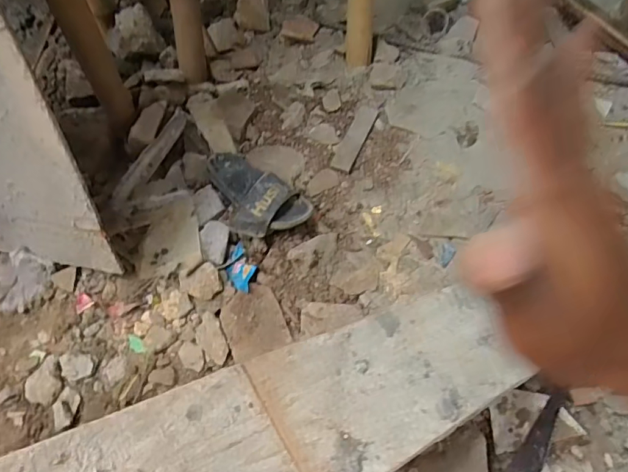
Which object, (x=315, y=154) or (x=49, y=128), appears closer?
(x=49, y=128)

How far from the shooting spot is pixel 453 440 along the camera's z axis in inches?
28.86

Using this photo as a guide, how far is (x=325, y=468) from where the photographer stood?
0.435 metres

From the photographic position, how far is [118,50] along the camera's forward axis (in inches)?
46.38

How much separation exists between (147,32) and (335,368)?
1019 millimetres

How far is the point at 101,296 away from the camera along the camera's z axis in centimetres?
84.0

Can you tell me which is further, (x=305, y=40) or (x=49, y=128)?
(x=305, y=40)

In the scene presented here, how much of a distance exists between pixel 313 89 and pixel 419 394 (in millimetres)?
824

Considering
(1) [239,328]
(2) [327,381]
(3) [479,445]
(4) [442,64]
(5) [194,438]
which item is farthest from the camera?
(4) [442,64]

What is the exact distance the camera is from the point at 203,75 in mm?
1154

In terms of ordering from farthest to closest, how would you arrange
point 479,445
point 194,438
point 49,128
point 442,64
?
point 442,64 → point 479,445 → point 49,128 → point 194,438

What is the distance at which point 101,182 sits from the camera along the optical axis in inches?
39.31

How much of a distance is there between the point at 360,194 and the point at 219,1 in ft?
2.471

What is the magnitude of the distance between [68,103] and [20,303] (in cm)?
55.1

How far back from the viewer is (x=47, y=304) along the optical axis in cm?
82.7

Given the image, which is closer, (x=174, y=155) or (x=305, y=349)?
(x=305, y=349)

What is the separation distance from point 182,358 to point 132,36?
0.819 metres

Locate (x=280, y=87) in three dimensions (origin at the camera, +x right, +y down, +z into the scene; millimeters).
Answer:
(-85, -373, 1153)

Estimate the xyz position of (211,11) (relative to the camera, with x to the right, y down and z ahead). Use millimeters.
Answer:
(-288, -631, 1290)

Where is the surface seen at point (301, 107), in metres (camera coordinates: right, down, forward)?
(-0.030, -0.309, 1.105)

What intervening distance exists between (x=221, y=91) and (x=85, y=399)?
0.754 m

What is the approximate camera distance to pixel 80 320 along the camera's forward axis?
81.2 centimetres

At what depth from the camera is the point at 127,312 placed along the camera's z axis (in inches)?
32.60
